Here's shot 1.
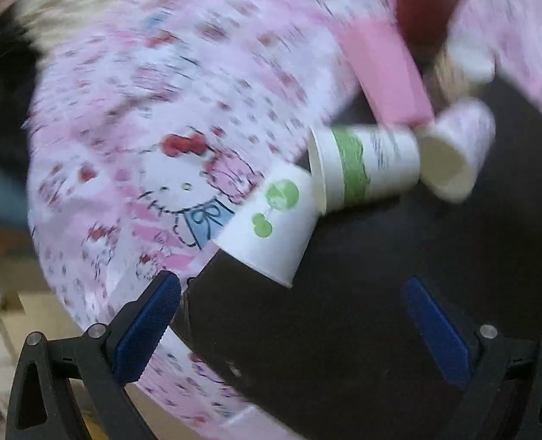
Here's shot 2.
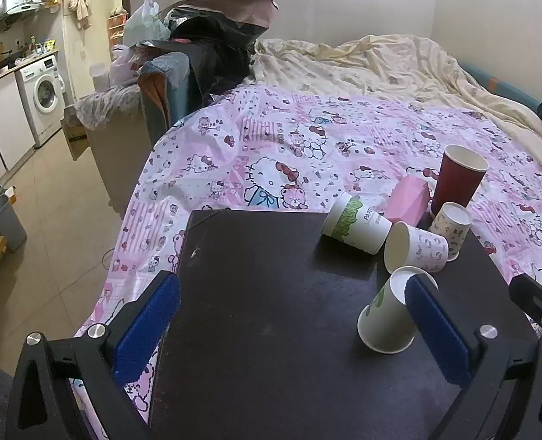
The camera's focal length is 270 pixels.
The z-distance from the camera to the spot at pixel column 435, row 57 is 110.3 cm.
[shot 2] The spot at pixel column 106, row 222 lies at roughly 108.6 cm from the camera.
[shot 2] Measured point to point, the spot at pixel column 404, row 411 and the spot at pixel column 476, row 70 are 161.5 cm apart.
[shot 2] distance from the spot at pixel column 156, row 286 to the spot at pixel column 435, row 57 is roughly 171.1 cm
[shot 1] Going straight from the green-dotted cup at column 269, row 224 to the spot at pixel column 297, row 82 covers 16.9 cm.
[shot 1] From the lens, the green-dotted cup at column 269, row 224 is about 18.8 cm away.
